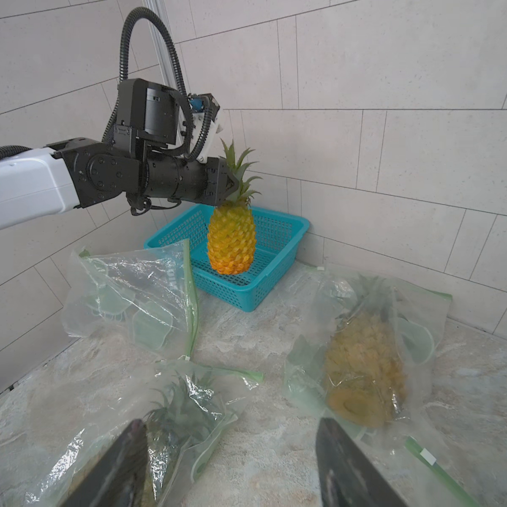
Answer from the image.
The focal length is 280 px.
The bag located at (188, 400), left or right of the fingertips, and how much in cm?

Left 7 cm.

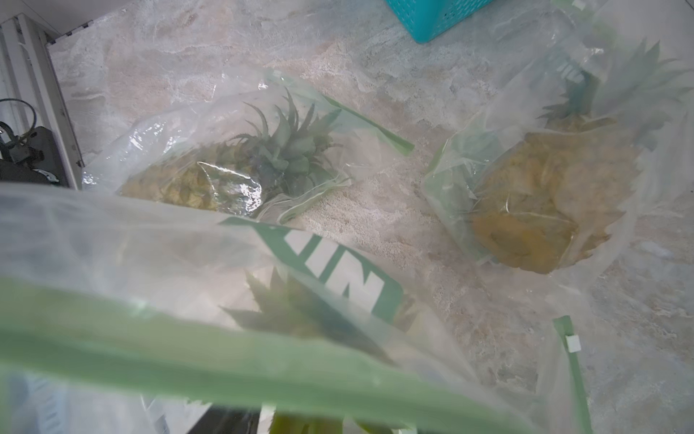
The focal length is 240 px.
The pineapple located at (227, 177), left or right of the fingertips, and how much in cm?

Left 10 cm.

